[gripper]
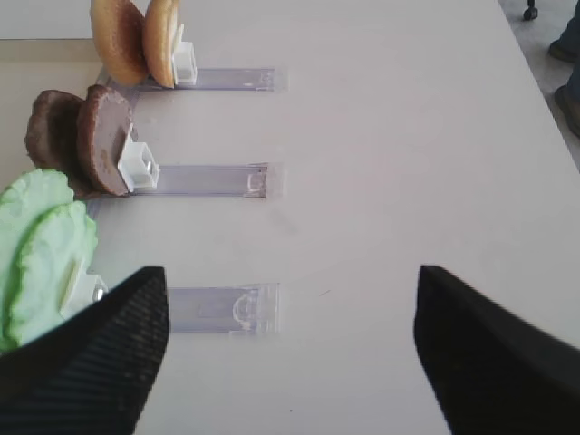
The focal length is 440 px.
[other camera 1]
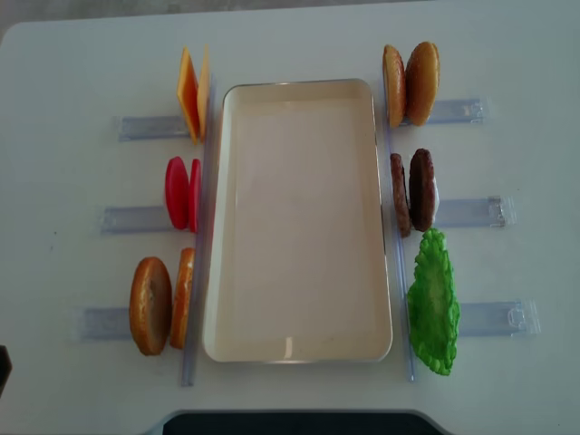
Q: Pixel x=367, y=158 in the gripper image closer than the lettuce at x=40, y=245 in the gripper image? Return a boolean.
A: False
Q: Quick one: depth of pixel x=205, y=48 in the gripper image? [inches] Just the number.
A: 18.9
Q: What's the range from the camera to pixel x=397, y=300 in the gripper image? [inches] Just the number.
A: 11.9
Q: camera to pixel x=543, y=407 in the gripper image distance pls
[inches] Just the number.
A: 2.6
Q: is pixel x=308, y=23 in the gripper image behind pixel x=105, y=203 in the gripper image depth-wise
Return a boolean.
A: True
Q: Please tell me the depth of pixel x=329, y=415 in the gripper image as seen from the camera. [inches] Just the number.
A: 10.3
